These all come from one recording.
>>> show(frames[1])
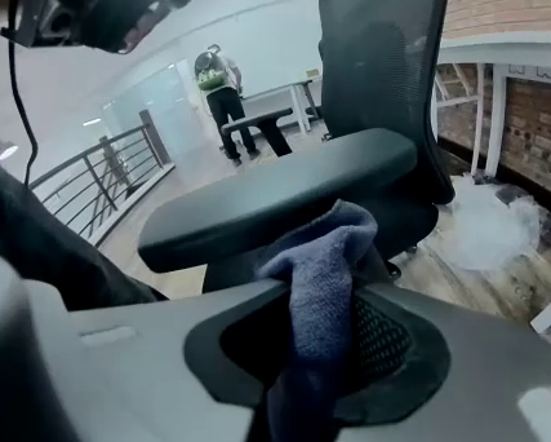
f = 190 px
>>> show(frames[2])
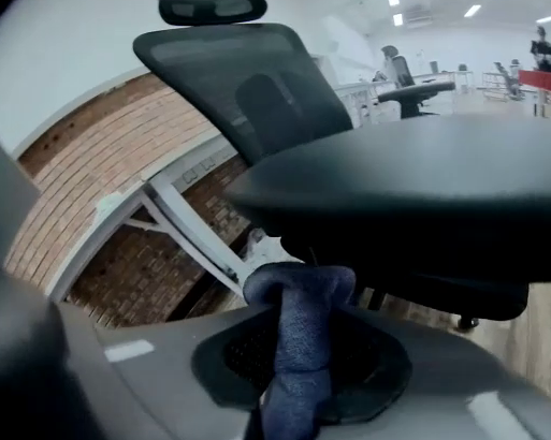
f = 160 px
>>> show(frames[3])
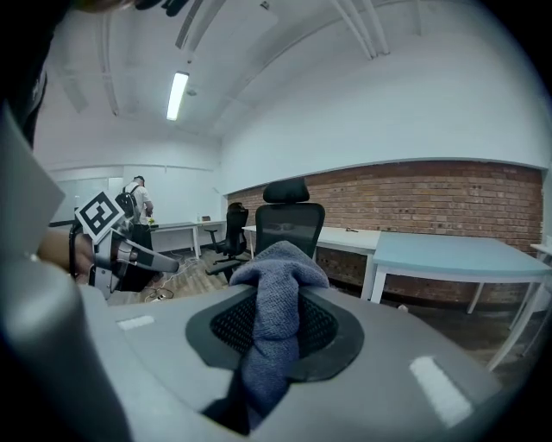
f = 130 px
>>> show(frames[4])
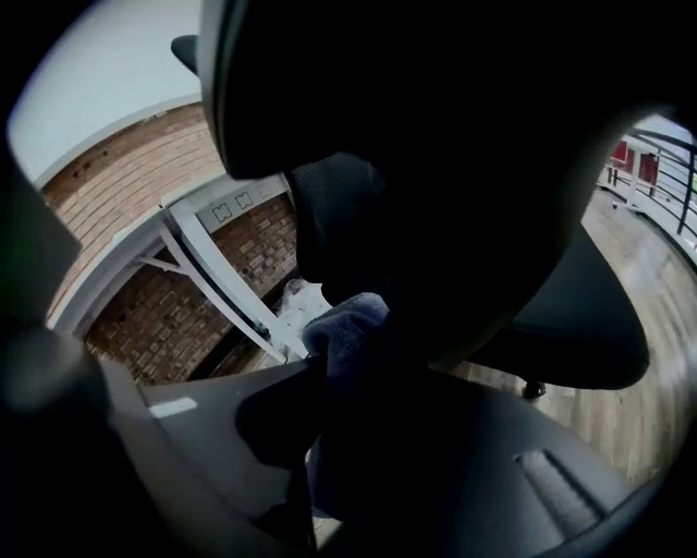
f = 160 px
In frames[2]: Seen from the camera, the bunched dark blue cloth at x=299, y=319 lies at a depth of 0.08 m.
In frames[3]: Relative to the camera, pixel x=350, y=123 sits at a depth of 1.05 m.
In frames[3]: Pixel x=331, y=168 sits 1.29 m from the camera.
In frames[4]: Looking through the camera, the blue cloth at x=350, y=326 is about 0.10 m away.
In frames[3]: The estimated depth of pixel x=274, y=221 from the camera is 0.88 m.
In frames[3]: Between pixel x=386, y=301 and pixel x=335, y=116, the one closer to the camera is pixel x=386, y=301.
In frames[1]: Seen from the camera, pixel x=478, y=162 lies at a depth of 0.78 m.
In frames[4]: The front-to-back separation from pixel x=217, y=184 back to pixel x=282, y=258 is 0.82 m.
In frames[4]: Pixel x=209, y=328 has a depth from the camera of 0.78 m.
